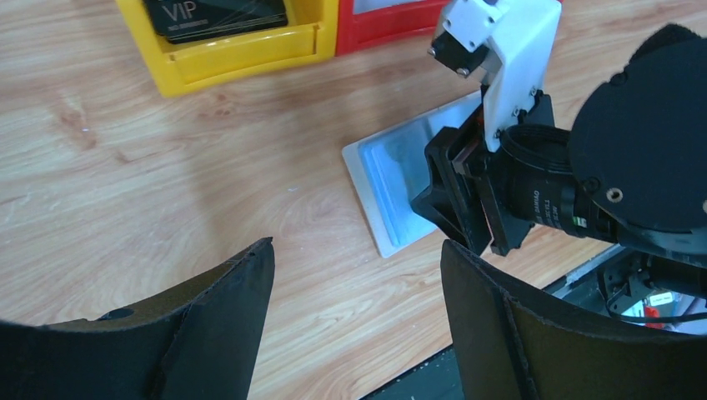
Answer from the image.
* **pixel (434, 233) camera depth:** 34.1 cm.
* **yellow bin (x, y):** (251, 54)
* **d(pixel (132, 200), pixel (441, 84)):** 26.9 cm.
